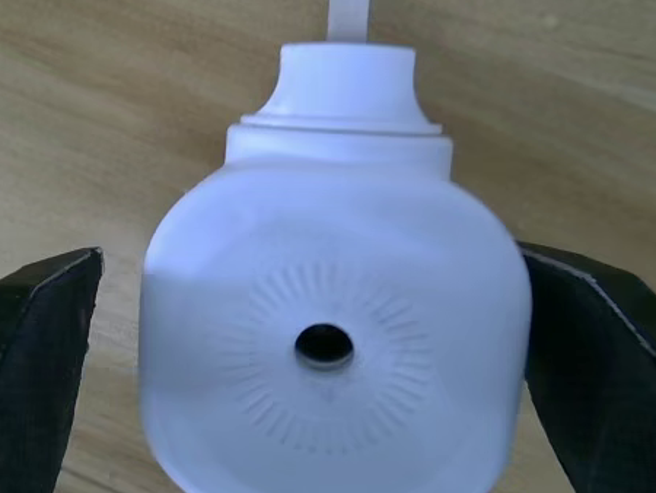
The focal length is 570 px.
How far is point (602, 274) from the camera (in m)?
0.076
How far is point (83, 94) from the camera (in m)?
0.123
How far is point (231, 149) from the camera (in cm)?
9.3
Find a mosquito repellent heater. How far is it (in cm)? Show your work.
Location: (330, 368)
Endpoints: (164, 218), (522, 260)
Apparent span = √((522 − 164)² + (260 − 218)²) = 360 px
Actual span ≈ 5.1 cm
Depth = focal length × actual span ÷ apparent span = 570 × 5.1 ÷ 360 = 8.1 cm
